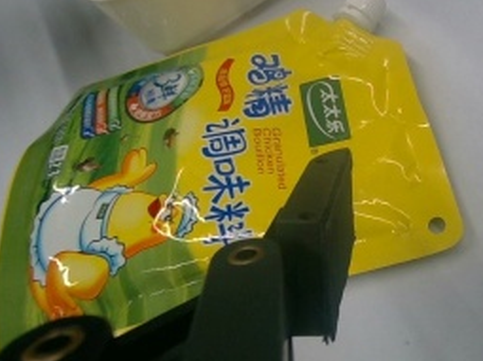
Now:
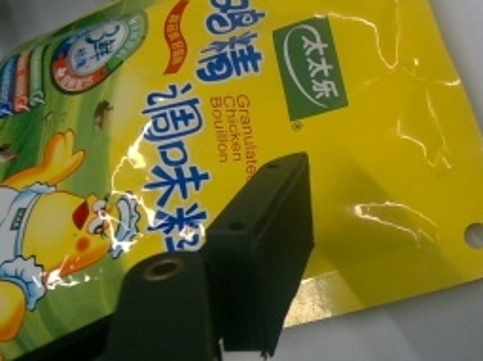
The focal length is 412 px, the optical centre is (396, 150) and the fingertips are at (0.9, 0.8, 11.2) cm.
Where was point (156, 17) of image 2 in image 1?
[209, 70]
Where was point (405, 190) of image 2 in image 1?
[389, 195]
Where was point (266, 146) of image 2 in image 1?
[291, 164]
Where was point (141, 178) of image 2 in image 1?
[199, 183]
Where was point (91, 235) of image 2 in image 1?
[162, 222]
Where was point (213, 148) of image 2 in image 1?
[253, 164]
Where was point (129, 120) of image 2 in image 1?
[192, 142]
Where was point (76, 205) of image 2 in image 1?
[150, 201]
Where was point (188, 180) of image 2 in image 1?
[234, 185]
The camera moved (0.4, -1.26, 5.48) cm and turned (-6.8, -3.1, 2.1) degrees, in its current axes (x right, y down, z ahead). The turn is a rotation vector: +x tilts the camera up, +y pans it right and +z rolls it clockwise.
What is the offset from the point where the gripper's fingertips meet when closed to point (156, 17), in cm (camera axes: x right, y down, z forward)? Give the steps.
In image 1: (209, 70)
Lens distortion: small
With the camera's turn undone = (209, 70) rotated by (6.8, 3.1, -2.1) degrees = (227, 27)
Parallax in x = 227 − 156 = 71 px
Pixels from centre = 227 − 396 = -169 px
Depth = (focal length × move right − pixels from centre × move ahead) / parallax = (412 × 0.4 − (-169) × 5.48) / 71 = (164.8 − (-926.12)) / 71 = 1090.92 / 71 = 15.4 cm
Right of the camera = (x − centre x) × depth / focal length = (156 − 396) × 15.4 / 412 = -9.0 cm
Down from the camera = (y − centre y) × depth / focal length = (17 − 150) × 15.4 / 412 = -5.0 cm
Offset = (right, down, depth) − fingertips = (-9.0, -5.0, 15.4) − (0.9, 0.8, 11.2) = (-9.9, -5.8, 4.2) cm
Between the fingers? no
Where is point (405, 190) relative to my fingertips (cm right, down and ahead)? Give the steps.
In image 1: (389, 195)
Lens distortion: small
With the camera's turn undone = (389, 195) rotated by (6.8, 3.1, -2.1) degrees = (412, 146)
Parallax in y = 146 − 190 = -44 px
Pixels from centre = 146 − 150 = -4 px
Depth = (focal length × move down − pixels from centre × move ahead) / parallax = (412 × (-1.26) − (-4) × 5.48) / (-44) = (-519.12 − (-21.92)) / (-44) = -497.2 / (-44) = 11.3 cm
Right of the camera = (x − centre x) × depth / focal length = (405 − 396) × 11.3 / 412 = 0.2 cm
Down from the camera = (y − centre y) × depth / focal length = (190 − 150) × 11.3 / 412 = 1.1 cm
Offset = (right, down, depth) − fingertips = (0.2, 1.1, 11.3) − (0.9, 0.8, 11.2) = (-0.7, 0.3, 0.1) cm
Between the fingers? yes
